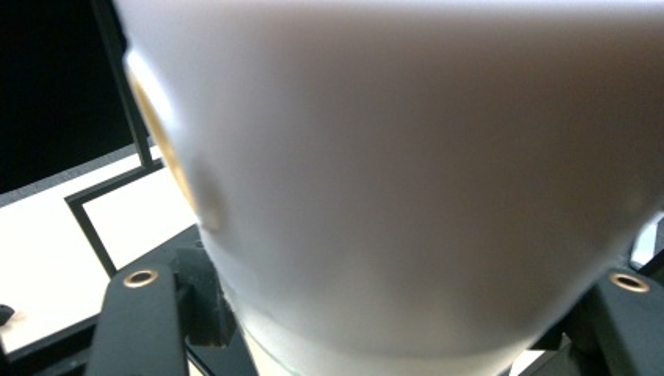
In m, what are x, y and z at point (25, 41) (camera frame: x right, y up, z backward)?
(-0.958, 0.458, -1.062)

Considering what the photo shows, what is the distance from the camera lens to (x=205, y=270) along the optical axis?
0.247 feet

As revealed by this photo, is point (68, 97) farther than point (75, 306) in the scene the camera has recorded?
Yes

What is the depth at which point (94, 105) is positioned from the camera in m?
1.29

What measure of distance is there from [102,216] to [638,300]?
428 millimetres

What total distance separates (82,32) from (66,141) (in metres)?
0.41

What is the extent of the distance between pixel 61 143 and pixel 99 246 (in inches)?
46.58

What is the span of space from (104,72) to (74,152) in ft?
1.10

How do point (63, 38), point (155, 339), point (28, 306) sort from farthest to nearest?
point (63, 38) > point (28, 306) > point (155, 339)

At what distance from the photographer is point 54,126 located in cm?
122.2

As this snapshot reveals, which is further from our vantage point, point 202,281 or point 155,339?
point 202,281

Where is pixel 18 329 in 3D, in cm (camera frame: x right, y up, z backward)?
(-31.8, -14.4, -34.4)

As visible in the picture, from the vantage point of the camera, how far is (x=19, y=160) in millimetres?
1191

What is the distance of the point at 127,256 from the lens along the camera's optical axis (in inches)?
16.31

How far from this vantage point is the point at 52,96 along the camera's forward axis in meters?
1.18

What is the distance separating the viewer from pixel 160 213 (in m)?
0.42

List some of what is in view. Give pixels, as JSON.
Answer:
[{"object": "pale jar", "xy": [423, 180]}]

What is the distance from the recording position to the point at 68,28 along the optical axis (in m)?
1.13
